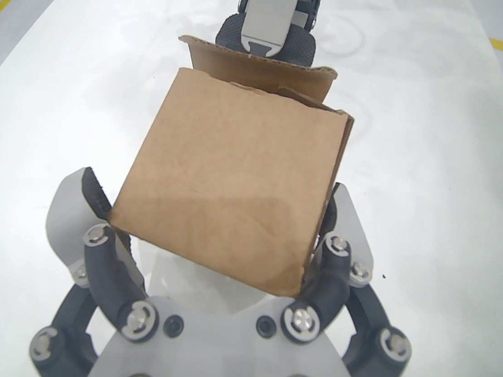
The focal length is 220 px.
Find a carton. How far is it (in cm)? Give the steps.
Location: (236, 175)
Edge pixels: (200, 264), (280, 62)
Apparent size = √((280 − 200)² + (264 − 62)²) = 217 px
Physical size ≈ 9.3 cm
Depth = focal length × physical size / apparent size = 220 × 9.3 / 217 = 9.4 cm
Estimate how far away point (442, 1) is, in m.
0.284
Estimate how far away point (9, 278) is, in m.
0.148
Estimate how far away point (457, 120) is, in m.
0.206
